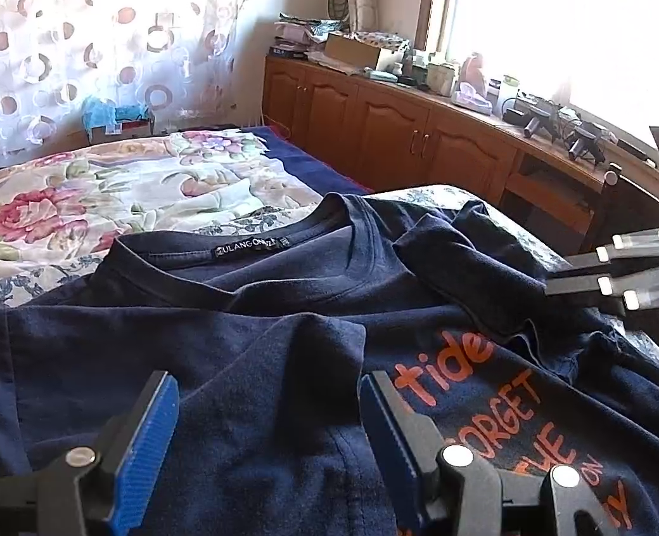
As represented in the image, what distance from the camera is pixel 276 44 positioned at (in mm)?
1924

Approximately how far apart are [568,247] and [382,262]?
1255 mm

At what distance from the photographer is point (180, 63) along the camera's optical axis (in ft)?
5.43

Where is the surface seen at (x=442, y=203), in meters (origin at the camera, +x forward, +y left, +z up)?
(0.432, -0.131, 0.073)

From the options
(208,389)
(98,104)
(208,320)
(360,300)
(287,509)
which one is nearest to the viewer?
(287,509)

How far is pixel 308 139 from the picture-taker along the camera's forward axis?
195.8 centimetres

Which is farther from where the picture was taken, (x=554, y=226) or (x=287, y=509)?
(x=554, y=226)

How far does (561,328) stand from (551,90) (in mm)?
1640

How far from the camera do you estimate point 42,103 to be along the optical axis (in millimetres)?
1301

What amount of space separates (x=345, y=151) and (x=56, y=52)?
1.45m

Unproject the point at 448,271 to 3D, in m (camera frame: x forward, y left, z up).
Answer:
(0.270, -0.085, -0.002)

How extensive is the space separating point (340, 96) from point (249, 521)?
5.896 ft

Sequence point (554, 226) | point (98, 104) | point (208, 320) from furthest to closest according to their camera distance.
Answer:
point (98, 104) > point (554, 226) > point (208, 320)

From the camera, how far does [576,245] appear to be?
1.20 m

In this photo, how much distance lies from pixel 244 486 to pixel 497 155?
1.34 metres

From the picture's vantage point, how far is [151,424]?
0.09 meters

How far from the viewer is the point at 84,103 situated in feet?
4.77

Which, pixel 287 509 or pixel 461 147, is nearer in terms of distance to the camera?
pixel 287 509

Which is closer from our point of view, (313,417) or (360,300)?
(313,417)

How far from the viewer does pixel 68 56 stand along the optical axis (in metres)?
1.27

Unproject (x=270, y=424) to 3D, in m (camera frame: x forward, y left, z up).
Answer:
(0.163, 0.025, -0.070)

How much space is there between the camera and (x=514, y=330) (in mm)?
254

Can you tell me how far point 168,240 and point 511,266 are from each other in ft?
0.92
